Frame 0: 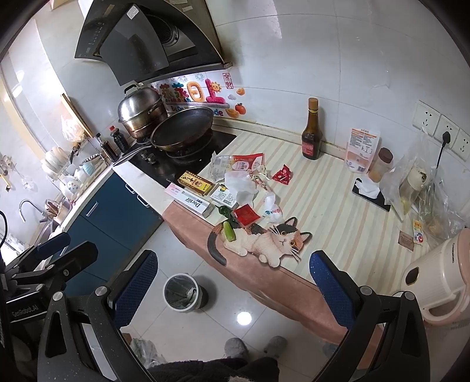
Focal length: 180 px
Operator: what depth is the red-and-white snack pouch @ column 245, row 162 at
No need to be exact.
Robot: 72 centimetres
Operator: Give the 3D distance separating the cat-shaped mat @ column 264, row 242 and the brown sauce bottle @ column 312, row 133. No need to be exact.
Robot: 41 centimetres
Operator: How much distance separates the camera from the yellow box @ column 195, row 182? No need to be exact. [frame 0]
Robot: 70 centimetres
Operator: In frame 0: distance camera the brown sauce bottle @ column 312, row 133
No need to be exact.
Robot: 58 centimetres
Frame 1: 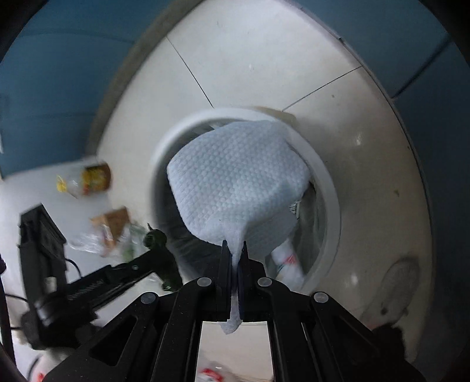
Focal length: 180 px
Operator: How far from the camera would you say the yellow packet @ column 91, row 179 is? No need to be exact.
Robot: 73 centimetres
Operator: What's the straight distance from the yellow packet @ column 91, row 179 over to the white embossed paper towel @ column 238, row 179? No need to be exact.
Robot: 97 centimetres
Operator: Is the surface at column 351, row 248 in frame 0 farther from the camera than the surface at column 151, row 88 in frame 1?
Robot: no
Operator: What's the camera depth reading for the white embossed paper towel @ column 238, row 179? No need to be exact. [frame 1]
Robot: 12 centimetres
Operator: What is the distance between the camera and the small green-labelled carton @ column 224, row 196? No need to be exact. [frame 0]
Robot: 62 centimetres
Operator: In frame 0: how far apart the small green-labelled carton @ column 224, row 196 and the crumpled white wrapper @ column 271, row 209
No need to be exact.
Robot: 17 centimetres
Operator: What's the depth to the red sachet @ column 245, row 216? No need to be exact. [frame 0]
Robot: 57 centimetres
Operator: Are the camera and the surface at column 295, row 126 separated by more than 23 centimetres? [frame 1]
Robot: yes
